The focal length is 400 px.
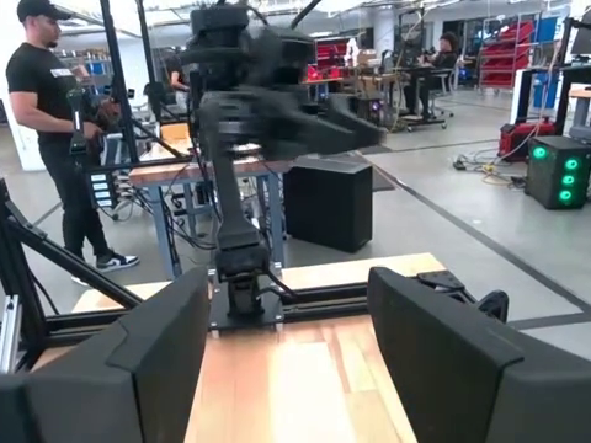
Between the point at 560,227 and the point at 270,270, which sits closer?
the point at 270,270

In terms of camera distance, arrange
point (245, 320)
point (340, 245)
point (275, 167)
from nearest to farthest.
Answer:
1. point (245, 320)
2. point (275, 167)
3. point (340, 245)

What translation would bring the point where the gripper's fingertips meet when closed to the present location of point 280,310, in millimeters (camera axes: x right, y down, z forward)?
(-27, 132, 560)

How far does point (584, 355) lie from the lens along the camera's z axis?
1.76 meters

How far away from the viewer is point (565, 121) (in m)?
3.98

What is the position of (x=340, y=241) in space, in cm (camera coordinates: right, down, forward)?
(28.8, 13.3, 267.8)

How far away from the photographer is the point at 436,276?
750 mm

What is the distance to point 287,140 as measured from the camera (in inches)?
13.90

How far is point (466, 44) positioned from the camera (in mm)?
5840

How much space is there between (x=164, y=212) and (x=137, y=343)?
1.95 m

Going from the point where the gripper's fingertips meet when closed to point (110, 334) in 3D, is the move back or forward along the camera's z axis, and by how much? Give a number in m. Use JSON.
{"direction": "back", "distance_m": 0.045}

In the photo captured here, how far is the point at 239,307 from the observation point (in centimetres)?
66.6

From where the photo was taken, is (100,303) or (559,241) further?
(559,241)

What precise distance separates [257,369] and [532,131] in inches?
174.67

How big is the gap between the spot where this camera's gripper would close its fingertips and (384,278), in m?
0.02

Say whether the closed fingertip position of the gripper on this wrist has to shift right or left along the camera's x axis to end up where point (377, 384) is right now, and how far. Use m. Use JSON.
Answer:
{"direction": "right", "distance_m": 0.108}

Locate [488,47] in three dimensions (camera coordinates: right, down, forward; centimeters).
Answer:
(264.7, -241.2, 573.3)

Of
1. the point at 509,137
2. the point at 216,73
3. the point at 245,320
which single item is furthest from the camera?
the point at 509,137

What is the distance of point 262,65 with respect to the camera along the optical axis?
400 millimetres

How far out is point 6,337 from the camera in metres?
0.57

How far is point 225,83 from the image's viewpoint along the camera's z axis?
0.43 metres

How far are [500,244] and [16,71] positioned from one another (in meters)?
2.96

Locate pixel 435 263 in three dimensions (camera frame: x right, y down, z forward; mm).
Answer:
(277, 85, 828)

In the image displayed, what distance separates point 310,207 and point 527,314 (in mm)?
1347

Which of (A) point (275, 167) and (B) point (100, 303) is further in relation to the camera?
(A) point (275, 167)

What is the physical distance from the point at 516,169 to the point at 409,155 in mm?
1256

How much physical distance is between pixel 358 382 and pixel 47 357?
19.49 inches
